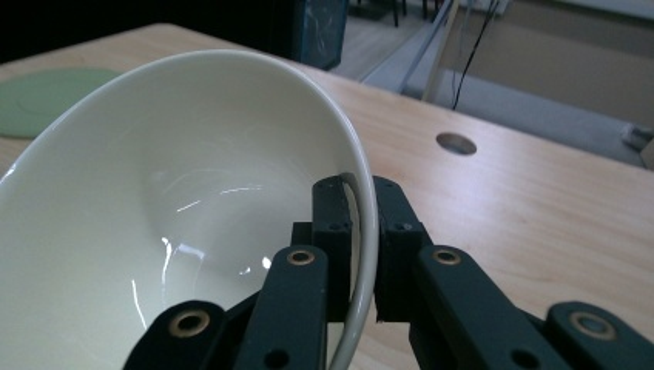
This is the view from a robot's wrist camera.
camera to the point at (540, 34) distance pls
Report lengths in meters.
Somewhere near 1.231 meters.
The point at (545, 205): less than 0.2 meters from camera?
No.
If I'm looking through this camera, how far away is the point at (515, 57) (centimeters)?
130.7 centimeters.
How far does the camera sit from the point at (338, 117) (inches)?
I'd estimate 4.0 inches.
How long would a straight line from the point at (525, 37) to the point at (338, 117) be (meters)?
Around 1.479 meters.
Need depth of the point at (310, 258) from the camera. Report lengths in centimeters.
Close to 7.0 centimeters.
